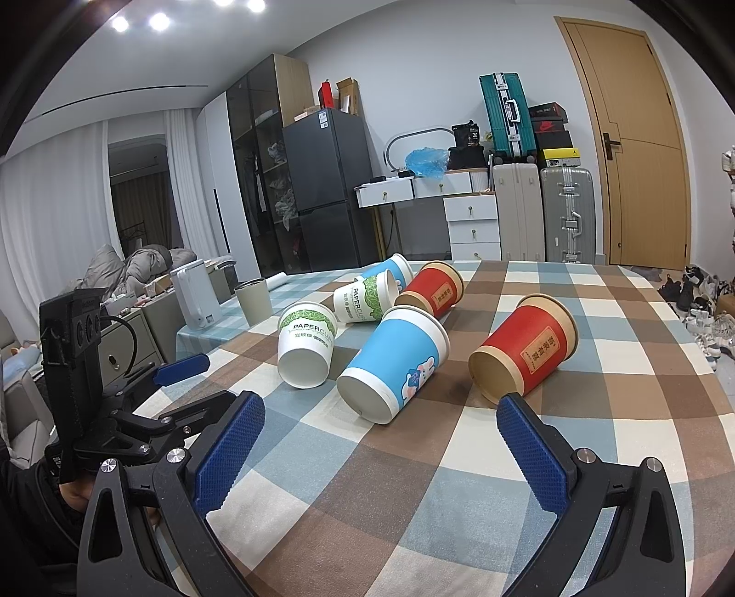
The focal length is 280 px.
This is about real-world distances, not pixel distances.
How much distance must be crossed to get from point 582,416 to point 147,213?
204.21 inches

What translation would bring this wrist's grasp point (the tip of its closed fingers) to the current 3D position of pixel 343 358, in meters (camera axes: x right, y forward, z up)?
(-0.046, 0.221, -0.017)

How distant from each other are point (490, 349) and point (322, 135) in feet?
8.032

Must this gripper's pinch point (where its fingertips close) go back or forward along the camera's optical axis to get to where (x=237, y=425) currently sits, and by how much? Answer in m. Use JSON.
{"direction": "back", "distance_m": 0.047}

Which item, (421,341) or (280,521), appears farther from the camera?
(421,341)

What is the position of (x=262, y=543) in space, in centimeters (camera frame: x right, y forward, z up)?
(-7.8, 13.0, -15.2)

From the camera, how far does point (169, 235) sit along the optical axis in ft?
11.387

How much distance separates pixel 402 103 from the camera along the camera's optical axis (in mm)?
2087

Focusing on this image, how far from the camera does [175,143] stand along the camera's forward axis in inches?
92.93

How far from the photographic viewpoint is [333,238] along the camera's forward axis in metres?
2.392

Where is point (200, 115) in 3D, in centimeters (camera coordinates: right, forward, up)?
(-244.7, 254.1, 274.6)

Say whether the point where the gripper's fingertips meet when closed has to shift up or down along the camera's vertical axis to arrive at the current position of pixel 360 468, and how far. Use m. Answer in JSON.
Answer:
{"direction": "down", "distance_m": 0.078}

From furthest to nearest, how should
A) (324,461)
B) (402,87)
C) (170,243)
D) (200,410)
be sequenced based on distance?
(170,243) > (402,87) > (324,461) > (200,410)

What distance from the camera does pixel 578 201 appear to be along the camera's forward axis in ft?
4.514

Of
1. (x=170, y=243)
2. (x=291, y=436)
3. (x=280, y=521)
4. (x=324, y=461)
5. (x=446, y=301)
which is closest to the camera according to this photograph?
(x=280, y=521)

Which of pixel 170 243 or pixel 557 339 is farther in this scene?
pixel 170 243

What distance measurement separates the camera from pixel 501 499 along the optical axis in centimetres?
14.0

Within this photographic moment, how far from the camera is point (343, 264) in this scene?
2.452m

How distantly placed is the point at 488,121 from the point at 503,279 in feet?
7.084

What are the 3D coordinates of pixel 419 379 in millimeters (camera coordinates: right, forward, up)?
(35, 234, -54)

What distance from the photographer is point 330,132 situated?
6.458 feet

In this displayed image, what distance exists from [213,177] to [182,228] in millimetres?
770

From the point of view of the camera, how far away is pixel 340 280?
71.3 cm

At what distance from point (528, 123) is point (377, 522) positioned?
2188mm

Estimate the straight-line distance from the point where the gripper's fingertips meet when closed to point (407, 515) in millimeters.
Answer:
94

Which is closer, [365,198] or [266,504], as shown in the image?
[266,504]

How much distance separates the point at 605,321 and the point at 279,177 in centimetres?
299.9
